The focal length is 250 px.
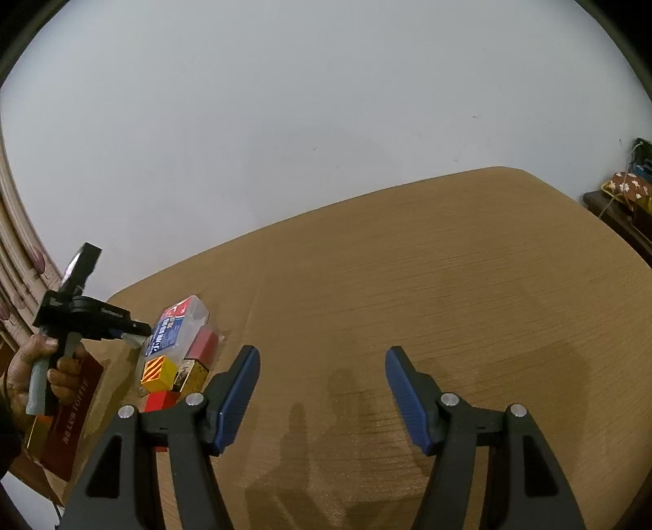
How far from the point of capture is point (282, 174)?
46.3cm

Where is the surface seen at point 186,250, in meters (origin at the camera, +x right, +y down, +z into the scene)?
(-0.342, -0.072, 0.580)

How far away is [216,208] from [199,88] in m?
0.272

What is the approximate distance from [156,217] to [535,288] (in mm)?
726

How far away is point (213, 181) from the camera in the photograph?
1.549ft

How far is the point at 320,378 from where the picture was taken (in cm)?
19.9

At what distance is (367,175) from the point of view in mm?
454

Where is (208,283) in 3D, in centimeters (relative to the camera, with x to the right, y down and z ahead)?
(-19.9, 0.7, 41.8)

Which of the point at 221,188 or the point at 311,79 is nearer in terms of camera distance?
the point at 311,79

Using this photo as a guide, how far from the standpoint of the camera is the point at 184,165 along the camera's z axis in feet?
1.471

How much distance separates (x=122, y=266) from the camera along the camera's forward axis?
2.051ft

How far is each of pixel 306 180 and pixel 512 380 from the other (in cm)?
46.1

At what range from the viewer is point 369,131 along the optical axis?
40.1cm

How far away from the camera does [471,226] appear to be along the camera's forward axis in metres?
0.276

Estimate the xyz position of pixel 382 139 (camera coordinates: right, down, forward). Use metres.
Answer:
(0.116, -0.260, 0.407)

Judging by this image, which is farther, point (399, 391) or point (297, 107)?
point (297, 107)

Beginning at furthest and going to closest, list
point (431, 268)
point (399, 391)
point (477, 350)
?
point (431, 268), point (477, 350), point (399, 391)

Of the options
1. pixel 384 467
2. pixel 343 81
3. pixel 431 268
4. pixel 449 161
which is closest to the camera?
pixel 384 467

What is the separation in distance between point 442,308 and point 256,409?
18.7cm

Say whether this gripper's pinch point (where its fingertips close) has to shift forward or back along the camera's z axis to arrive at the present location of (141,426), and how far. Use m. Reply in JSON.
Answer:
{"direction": "back", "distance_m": 0.073}

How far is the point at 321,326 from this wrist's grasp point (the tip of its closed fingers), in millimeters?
117

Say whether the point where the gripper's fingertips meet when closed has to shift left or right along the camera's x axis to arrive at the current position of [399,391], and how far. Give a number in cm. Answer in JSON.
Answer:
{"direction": "right", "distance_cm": 3.1}

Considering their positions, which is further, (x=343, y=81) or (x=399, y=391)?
(x=343, y=81)

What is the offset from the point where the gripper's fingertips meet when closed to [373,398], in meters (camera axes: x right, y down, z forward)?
(0.038, 0.052, 0.040)

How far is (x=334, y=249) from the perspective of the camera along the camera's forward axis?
0.347 meters

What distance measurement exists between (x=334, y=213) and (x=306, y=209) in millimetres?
85

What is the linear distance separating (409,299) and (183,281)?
0.440m
